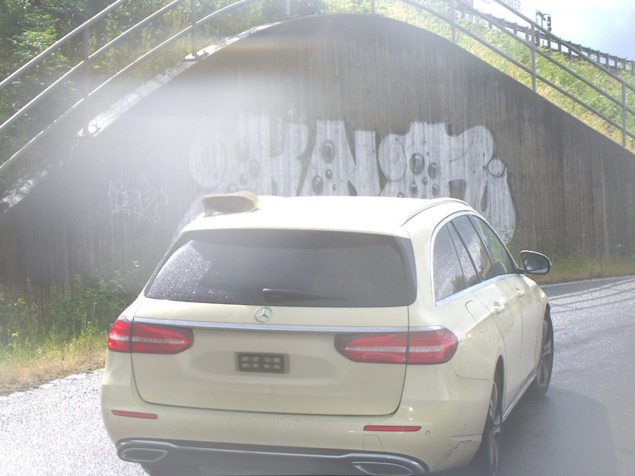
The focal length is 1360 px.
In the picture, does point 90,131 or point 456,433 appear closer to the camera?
point 456,433

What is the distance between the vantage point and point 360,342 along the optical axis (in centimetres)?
580

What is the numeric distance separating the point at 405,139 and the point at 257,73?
3102 millimetres

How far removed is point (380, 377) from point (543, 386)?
3.49m

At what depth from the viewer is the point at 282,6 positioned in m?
18.5

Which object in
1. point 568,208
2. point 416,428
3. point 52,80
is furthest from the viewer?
point 568,208

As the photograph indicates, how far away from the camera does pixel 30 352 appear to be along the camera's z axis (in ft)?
38.1

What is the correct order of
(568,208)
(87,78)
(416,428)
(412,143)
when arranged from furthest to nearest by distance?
(568,208)
(412,143)
(87,78)
(416,428)

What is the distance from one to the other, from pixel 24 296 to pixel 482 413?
835 centimetres

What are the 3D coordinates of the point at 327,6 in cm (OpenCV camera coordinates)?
(13, -317, 1869)

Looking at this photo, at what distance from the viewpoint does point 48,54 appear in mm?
16095

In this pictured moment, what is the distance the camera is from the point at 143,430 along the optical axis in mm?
5970

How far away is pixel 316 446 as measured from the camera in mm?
5784

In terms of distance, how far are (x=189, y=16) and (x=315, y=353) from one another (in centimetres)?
1295

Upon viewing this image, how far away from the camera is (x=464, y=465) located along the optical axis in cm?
599

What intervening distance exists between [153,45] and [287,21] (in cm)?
184

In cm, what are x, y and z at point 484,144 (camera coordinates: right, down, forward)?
(251, -139, 2047)

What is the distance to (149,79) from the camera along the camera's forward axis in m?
16.1

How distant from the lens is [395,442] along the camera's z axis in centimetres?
578

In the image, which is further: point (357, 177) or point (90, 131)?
point (357, 177)

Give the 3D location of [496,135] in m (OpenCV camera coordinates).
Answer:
(2.71, -1.55, 20.59)

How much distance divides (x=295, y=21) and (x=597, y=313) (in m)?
5.66

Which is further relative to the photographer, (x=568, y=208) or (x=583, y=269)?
(x=568, y=208)
